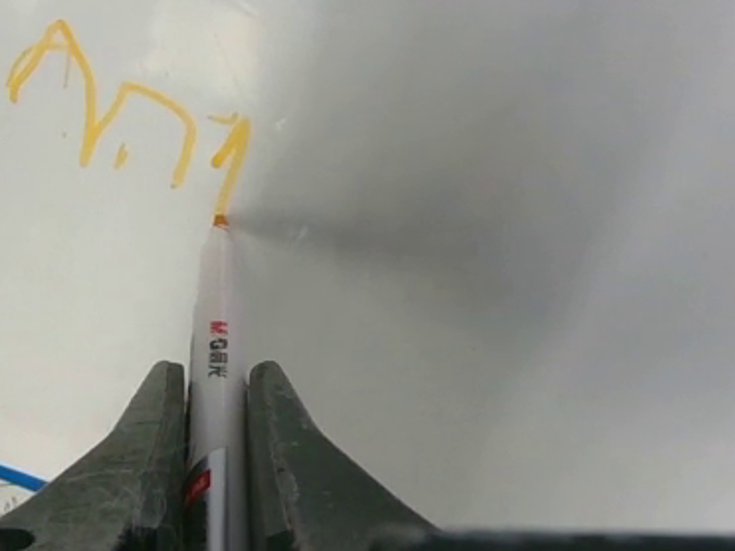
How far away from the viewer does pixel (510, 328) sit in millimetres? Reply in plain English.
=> Pixel (510, 328) is at a depth of 200 millimeters.
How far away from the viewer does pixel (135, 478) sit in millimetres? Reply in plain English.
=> Pixel (135, 478) is at a depth of 91 millimeters.
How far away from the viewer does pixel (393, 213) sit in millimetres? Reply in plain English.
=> Pixel (393, 213) is at a depth of 184 millimeters.
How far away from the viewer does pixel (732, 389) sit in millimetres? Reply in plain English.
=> Pixel (732, 389) is at a depth of 204 millimeters.
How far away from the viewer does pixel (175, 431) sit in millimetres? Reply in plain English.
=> Pixel (175, 431) is at a depth of 109 millimeters.
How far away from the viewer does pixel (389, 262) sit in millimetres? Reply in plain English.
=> Pixel (389, 262) is at a depth of 192 millimeters.
